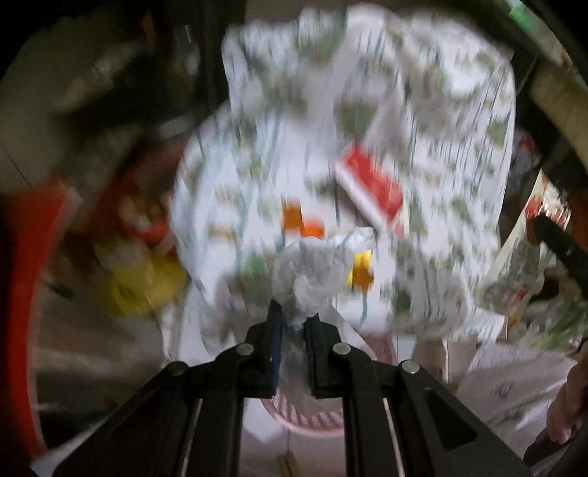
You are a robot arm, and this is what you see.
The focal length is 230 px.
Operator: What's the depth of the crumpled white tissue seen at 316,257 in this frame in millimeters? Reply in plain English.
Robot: The distance between the lens and the crumpled white tissue seen at 316,257 is 107 millimetres.
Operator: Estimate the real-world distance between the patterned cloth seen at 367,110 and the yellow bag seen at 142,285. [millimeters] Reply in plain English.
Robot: The real-world distance between the patterned cloth seen at 367,110 and the yellow bag seen at 142,285 is approximately 472 millimetres.
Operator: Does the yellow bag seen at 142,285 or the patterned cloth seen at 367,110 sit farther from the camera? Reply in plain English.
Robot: Seen from the camera, of the yellow bag seen at 142,285 and the patterned cloth seen at 367,110 the further one is the yellow bag.
